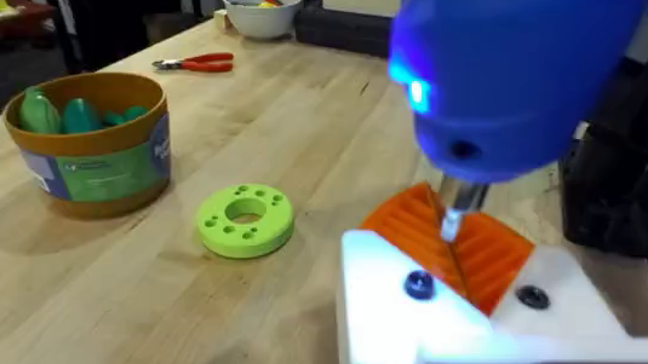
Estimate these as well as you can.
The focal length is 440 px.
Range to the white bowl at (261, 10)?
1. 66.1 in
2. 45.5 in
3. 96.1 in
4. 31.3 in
4

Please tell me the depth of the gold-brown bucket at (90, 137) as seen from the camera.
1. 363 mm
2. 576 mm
1

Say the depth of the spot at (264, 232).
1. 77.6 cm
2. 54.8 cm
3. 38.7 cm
3

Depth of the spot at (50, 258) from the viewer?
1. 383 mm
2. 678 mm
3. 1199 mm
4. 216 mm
1

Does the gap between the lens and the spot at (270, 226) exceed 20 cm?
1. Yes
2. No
1

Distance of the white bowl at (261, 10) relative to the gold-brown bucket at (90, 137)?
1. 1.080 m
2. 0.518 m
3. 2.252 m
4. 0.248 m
2

